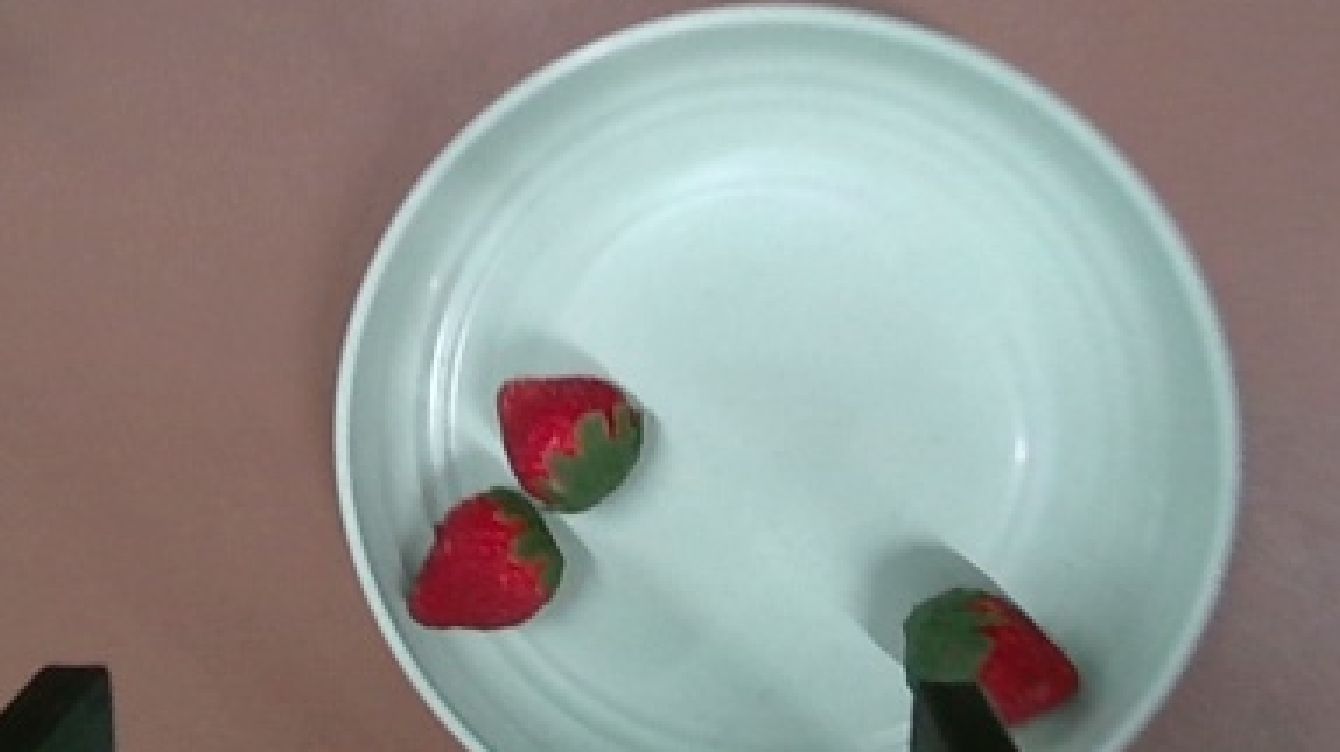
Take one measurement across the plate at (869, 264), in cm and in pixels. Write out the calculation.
Physical span ~ 19.9 cm
Opposite edges: (379, 627), (1190, 255)
Apparent span = sqrt((1190 - 379)**2 + (627 - 255)**2) = 892 px
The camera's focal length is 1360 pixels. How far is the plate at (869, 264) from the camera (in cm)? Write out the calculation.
Distance from the camera = focal length * physical span / apparent span = 1360 * 19.9 / 892 = 30.3 cm
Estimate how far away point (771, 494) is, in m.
0.323
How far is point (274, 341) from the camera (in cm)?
34.1
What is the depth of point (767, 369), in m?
0.320
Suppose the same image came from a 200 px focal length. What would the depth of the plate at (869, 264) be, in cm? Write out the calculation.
Distance from the camera = focal length * physical span / apparent span = 200 * 19.9 / 892 = 4.5 cm
